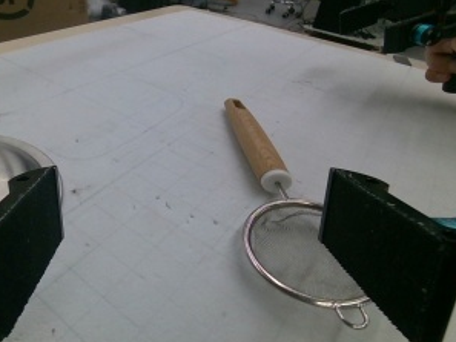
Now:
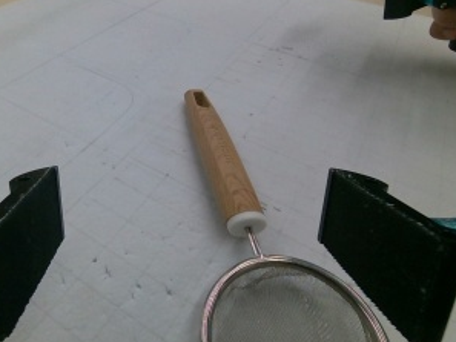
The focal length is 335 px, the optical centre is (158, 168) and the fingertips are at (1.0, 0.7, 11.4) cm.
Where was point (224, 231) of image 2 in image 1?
[258, 188]
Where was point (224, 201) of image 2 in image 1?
[259, 163]
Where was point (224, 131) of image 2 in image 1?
[258, 124]
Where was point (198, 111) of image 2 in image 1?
[237, 111]
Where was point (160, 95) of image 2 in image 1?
[204, 103]
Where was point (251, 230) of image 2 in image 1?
[280, 186]
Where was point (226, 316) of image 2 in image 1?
[261, 238]
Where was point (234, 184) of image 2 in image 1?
[266, 153]
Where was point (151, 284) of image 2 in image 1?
[201, 216]
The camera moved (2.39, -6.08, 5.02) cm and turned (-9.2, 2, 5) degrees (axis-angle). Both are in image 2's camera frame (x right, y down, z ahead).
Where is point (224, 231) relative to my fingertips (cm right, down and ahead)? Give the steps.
In image 1: (258, 188)
Lens distortion: small
Corrected for the turn = (258, 188) rotated by (9.2, -2, -5) degrees = (245, 126)
Parallax in y = 126 - 231 = -105 px
Pixels from centre = 126 - 168 = -42 px
Depth = (focal length × move down - pixels from centre × move ahead) / parallax = (335 × (-6.08) - (-42) × 5.02) / (-105) = (-2036.8 - (-210.84)) / (-105) = -1825.96 / (-105) = 17.4 cm
Right of the camera = (x - centre x) × depth / focal length = (224 - 158) × 17.4 / 335 = 3.4 cm
Down from the camera = (y - centre y) × depth / focal length = (231 - 168) × 17.4 / 335 = 3.3 cm
Offset = (right, down, depth) - fingertips = (3.4, 3.3, 17.4) - (1.0, 0.7, 11.4) = (2.4, 2.6, 6.0) cm
Between the fingers? no
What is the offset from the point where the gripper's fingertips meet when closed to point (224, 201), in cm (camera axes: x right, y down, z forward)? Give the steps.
In image 1: (259, 163)
Lens distortion: small
Corrected for the turn = (259, 163) rotated by (9.2, -2, -5) degrees = (245, 101)
Parallax in y = 101 - 201 = -100 px
Pixels from centre = 101 - 168 = -67 px
Depth = (focal length × move down - pixels from centre × move ahead) / parallax = (335 × (-6.08) - (-67) × 5.02) / (-100) = (-2036.8 - (-336.34)) / (-100) = -1700.46 / (-100) = 17.0 cm
Right of the camera = (x - centre x) × depth / focal length = (224 - 158) × 17.0 / 335 = 3.3 cm
Down from the camera = (y - centre y) × depth / focal length = (201 - 168) × 17.0 / 335 = 1.7 cm
Offset = (right, down, depth) - fingertips = (3.3, 1.7, 17.0) - (1.0, 0.7, 11.4) = (2.3, 1.0, 5.6) cm
Between the fingers? no
